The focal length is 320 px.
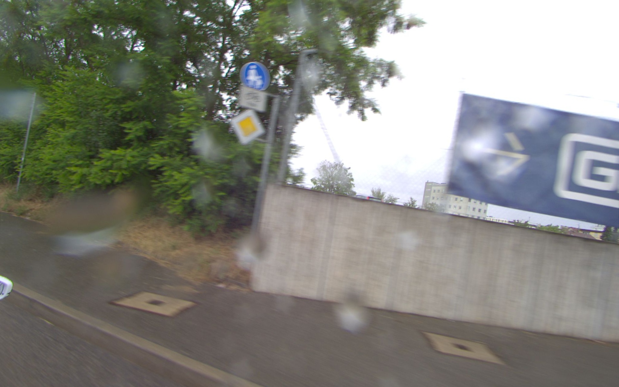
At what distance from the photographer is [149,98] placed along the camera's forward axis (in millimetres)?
8307

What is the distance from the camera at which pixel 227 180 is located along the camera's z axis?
629 centimetres

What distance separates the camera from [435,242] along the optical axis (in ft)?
15.0

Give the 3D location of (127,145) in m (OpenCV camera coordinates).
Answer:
(-4.87, -1.45, 8.45)

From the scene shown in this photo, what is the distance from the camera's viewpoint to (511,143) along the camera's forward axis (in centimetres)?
466

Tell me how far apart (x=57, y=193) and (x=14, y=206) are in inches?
52.6

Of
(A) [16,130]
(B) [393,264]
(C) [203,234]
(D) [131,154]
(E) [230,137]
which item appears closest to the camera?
(B) [393,264]

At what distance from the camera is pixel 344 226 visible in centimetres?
451

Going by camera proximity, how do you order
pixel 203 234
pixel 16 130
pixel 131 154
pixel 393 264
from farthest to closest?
pixel 16 130 → pixel 131 154 → pixel 203 234 → pixel 393 264

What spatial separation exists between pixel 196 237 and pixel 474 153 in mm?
5201

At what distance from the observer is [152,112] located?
8.35 m

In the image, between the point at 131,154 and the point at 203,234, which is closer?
the point at 203,234

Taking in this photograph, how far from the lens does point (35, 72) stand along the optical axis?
526 inches

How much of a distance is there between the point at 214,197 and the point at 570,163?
19.0 ft

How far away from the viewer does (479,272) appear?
454 cm

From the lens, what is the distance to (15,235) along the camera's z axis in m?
6.40

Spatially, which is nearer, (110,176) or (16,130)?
(110,176)

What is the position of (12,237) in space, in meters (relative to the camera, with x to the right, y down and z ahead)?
(-5.70, 0.65, 6.08)

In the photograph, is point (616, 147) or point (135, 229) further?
point (135, 229)

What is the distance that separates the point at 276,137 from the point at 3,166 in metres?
11.0

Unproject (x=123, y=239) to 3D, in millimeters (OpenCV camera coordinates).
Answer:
(-3906, 758, 6641)

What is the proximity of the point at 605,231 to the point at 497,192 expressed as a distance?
1682 mm

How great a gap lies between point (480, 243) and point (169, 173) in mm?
5664
